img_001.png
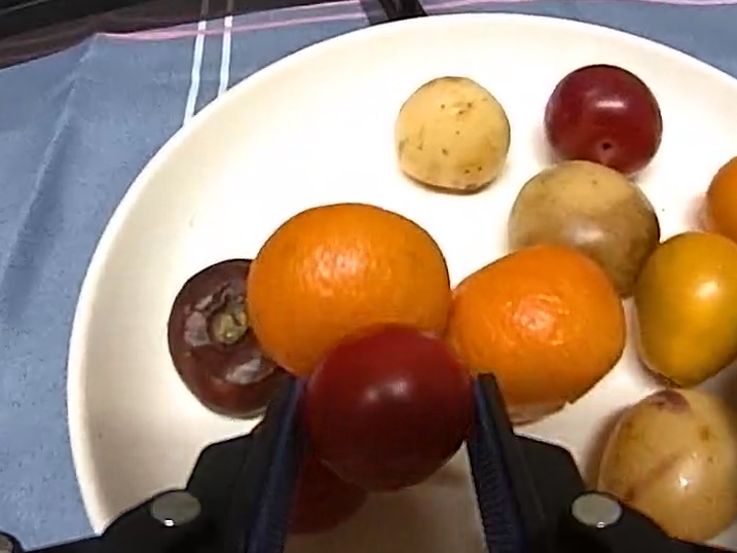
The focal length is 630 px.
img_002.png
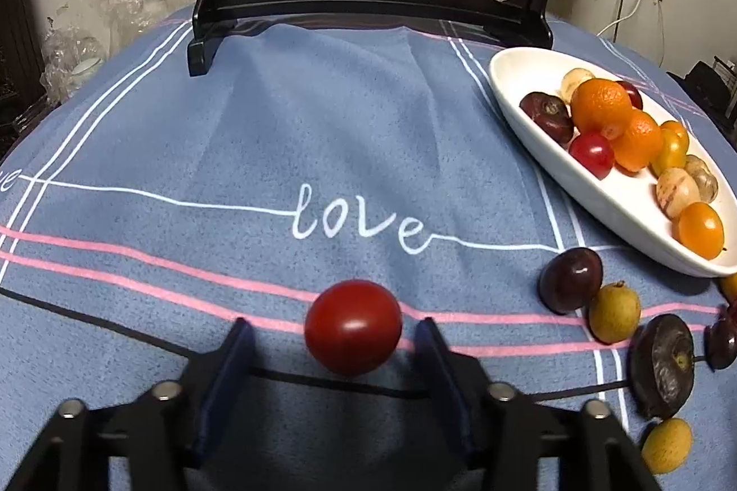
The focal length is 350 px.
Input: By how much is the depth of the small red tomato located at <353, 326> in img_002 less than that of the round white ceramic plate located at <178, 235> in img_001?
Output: 8.4 cm
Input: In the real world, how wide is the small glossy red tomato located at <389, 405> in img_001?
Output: ~3.1 cm
